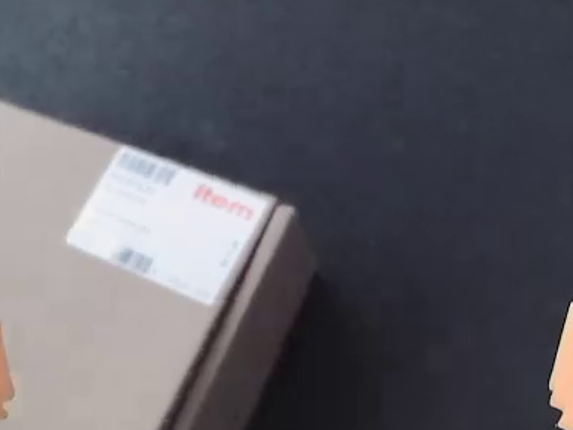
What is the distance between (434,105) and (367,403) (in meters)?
0.157

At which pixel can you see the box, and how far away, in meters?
(69, 299), 0.309 meters

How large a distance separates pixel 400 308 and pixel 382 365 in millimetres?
29

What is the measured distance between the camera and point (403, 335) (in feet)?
1.255

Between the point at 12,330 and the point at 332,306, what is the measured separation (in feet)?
0.509

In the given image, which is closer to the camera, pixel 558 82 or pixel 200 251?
pixel 200 251

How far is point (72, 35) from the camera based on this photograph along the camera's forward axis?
1.556 feet

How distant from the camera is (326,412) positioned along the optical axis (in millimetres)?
375

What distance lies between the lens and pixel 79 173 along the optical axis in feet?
1.083

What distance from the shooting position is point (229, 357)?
0.313 metres

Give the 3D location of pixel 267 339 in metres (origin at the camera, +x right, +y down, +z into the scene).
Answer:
(-0.008, 0.054, 0.357)

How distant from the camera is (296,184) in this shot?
0.418 meters

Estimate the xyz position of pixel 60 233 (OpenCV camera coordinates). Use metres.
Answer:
(-0.090, 0.008, 0.320)

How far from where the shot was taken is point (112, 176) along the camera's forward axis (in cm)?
32.8

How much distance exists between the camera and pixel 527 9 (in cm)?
43.2

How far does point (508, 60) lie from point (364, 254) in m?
0.132

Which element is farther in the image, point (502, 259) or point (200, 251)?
point (502, 259)
